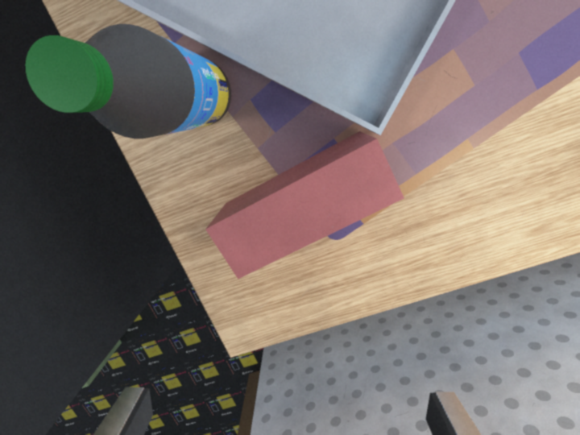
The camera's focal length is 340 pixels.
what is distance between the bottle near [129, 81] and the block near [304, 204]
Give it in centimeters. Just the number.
15.6
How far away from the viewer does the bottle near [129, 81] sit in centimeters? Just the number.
16.7
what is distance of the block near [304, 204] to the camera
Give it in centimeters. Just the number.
28.0
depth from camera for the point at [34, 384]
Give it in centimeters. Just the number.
45.7
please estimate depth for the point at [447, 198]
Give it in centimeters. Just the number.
36.0
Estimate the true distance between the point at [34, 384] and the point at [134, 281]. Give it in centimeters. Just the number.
28.6
